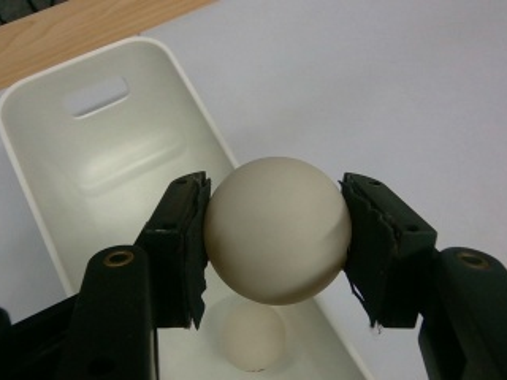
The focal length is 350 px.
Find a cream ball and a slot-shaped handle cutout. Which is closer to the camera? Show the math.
Cream ball: at (278, 225), depth: about 8.6 cm
Slot-shaped handle cutout: at (103, 94), depth: about 29.3 cm
Compare the depths: 8.6 < 29.3
Closer to the camera: cream ball
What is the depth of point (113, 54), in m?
0.197
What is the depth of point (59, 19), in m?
0.349
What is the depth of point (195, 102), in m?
0.183
